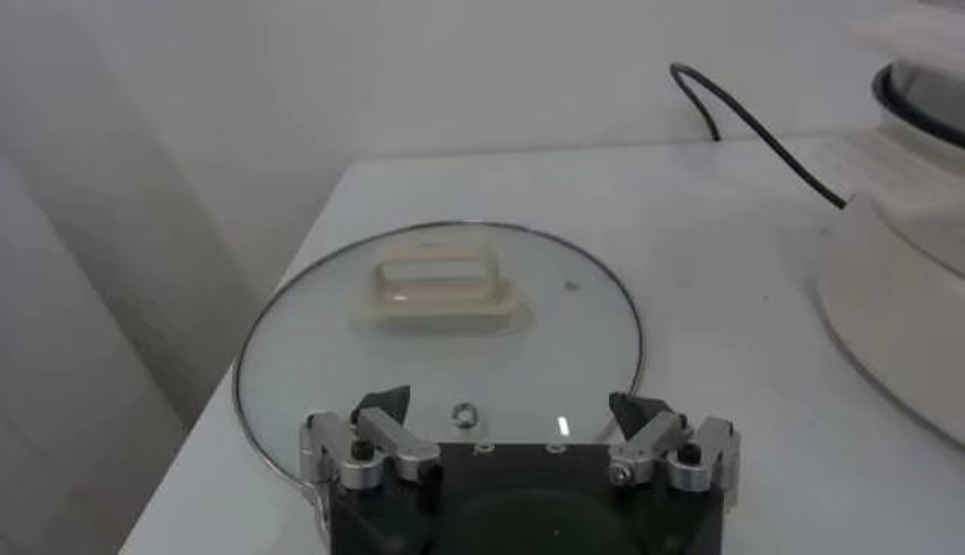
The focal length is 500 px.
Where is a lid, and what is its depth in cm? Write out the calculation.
Position in the image: (531, 365)
Edges: (235, 368), (639, 315)
Size in the image = sqrt((639 - 235)**2 + (368 - 315)**2) = 407 px
Real size ~ 28.1 cm
Depth = focal length * real size / size in the image = 500 * 28.1 / 407 = 34.5 cm
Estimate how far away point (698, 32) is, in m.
0.53
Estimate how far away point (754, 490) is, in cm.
24.6
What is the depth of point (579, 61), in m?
0.55
